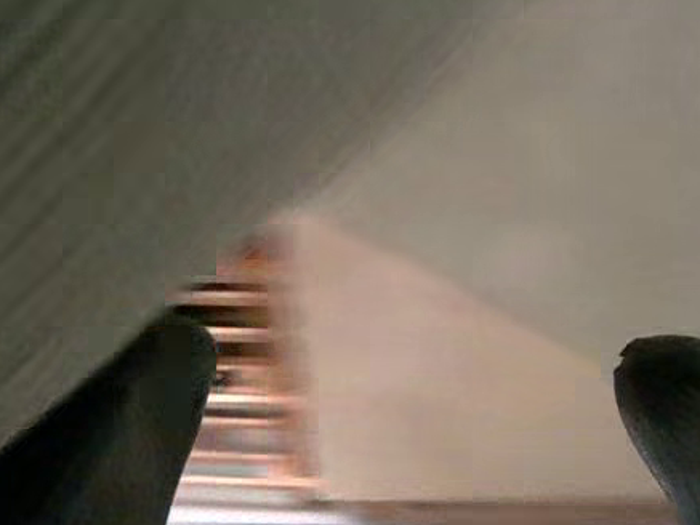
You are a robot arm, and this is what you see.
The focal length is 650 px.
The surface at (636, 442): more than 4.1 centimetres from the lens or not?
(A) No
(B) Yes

(B)

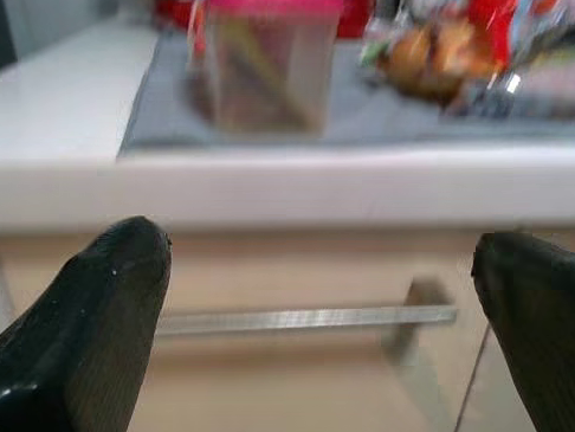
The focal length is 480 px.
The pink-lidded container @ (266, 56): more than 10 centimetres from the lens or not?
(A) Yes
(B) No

(A)

